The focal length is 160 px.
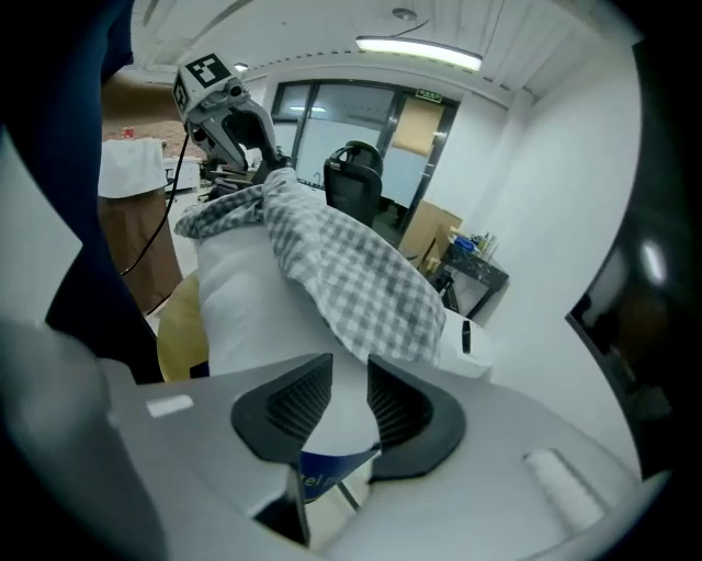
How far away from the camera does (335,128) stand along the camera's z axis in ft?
7.690

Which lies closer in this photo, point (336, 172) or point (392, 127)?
point (336, 172)

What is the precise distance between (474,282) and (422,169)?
1.862 m

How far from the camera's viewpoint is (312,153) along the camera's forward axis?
2.683 meters

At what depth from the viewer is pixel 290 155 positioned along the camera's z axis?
284.2 cm

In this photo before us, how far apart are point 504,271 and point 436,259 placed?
88.2cm

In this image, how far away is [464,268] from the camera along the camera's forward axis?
1005 mm

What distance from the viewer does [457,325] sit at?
34.37 inches

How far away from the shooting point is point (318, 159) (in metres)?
2.682

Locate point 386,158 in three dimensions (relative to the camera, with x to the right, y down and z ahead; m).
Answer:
(0.545, -1.859, 2.294)

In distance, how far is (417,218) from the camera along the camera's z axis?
219.1 cm

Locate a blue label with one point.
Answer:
(324,473)

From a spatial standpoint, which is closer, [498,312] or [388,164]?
[498,312]

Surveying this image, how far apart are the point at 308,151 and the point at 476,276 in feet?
11.039

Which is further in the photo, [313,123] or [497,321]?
[313,123]

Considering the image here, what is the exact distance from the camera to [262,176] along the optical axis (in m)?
1.425

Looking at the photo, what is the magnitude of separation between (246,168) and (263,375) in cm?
26.0

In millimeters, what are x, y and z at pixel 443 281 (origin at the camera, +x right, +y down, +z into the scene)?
(776, 52, 1306)
